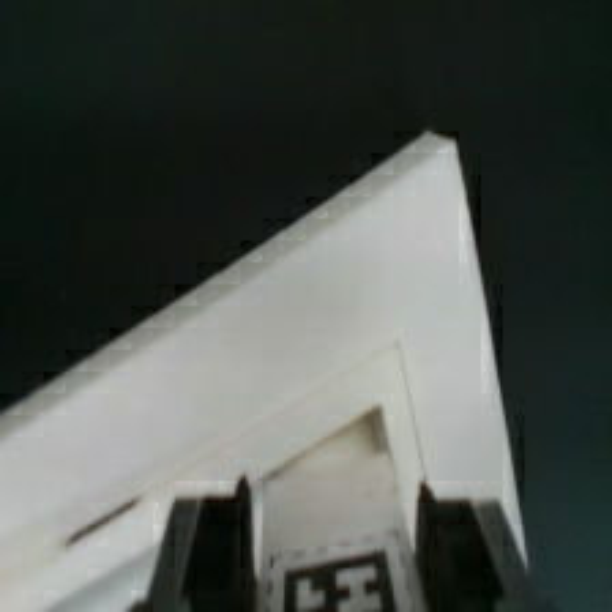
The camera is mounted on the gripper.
Operator: The spot at pixel (x=531, y=198) is how far from the camera?
A. 0.126 metres
B. 0.246 metres
C. 0.482 metres
Robot: A. 0.126 metres
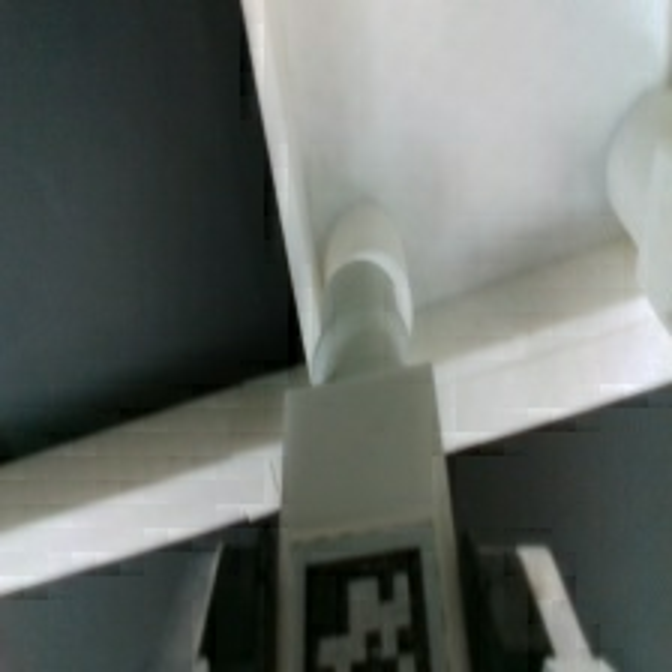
Operator: The spot at pixel (x=223, y=268) is how far from the camera?
A. 0.138 metres
B. 0.203 metres
C. 0.093 metres
Robot: B. 0.203 metres
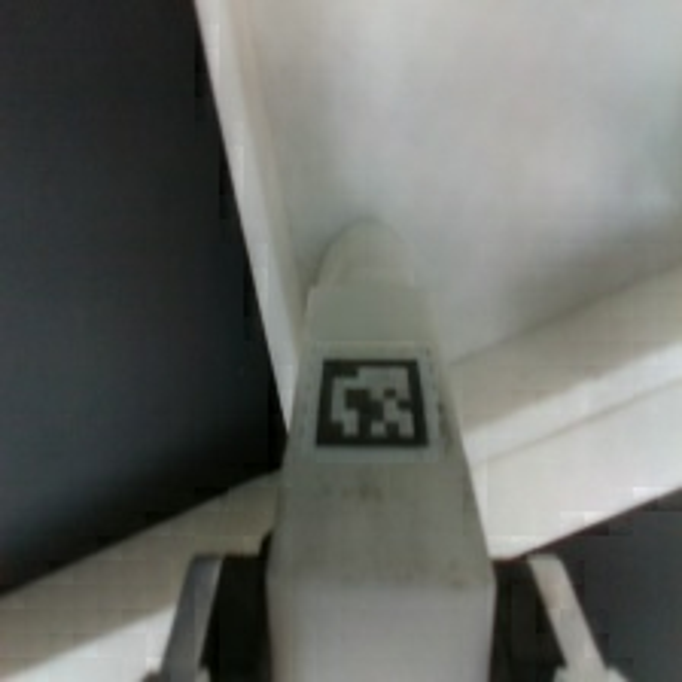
Operator: The spot at pixel (x=650, y=519) is how far from the camera?
A. 0.265 metres
B. 0.177 metres
Robot: B. 0.177 metres
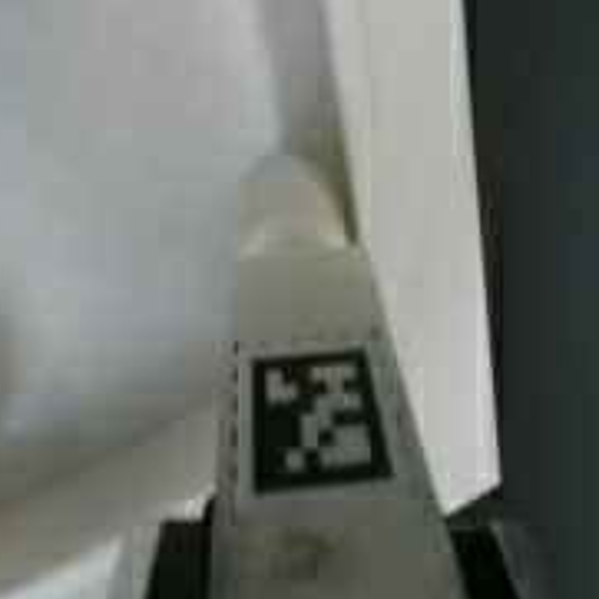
Operator: The spot at pixel (x=233, y=124) is how far from the camera?
A. 0.140 metres
B. 0.199 metres
Robot: A. 0.140 metres
